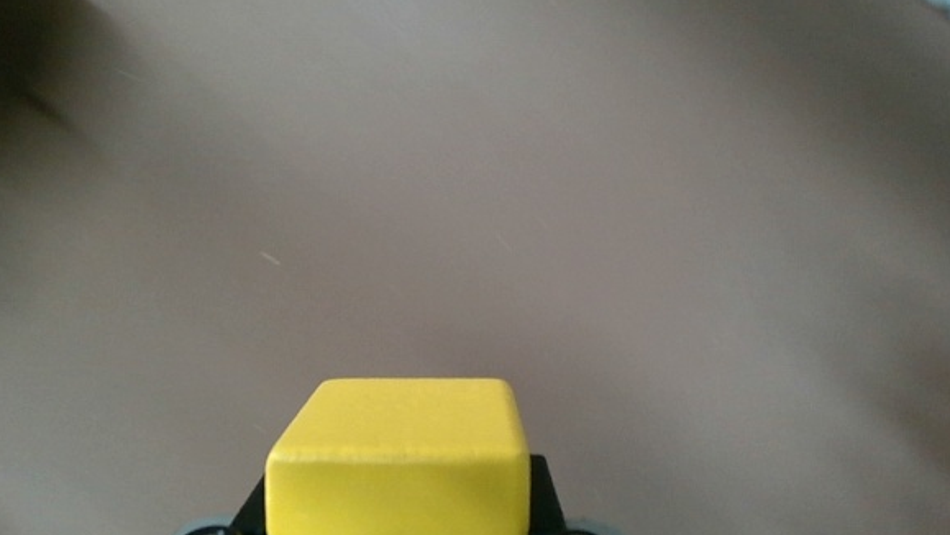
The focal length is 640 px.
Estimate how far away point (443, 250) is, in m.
0.503
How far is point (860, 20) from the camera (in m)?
0.453
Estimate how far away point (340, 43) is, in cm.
49.0
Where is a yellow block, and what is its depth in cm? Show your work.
Position in the image: (399, 476)
Edges: (266, 514), (527, 514)
Apparent size = 527 - 266 = 261 px
Physical size ≈ 5.1 cm
Distance from the camera = focal length × physical size / apparent size = 640 × 5.1 / 261 = 12.5 cm
